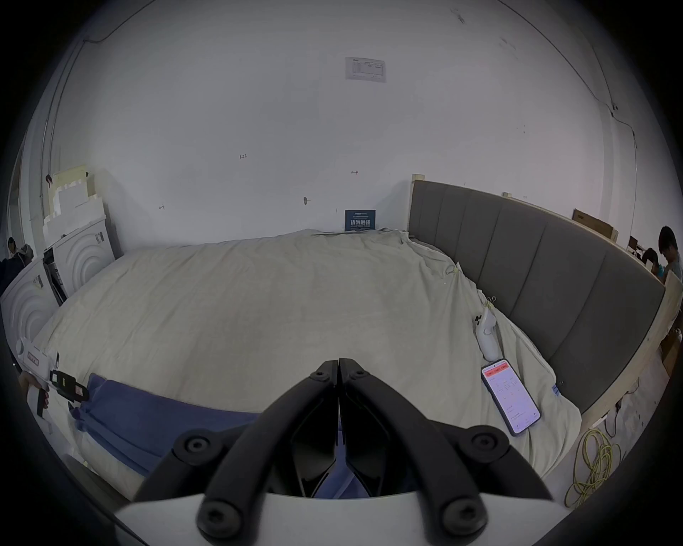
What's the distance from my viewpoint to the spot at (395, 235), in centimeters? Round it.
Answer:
99
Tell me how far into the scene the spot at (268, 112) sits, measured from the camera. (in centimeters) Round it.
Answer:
80
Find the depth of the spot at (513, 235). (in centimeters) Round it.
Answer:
38
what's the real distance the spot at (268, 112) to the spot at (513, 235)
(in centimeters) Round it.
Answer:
119
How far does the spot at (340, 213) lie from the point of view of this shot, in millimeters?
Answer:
1118
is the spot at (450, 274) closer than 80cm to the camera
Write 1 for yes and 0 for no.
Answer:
1
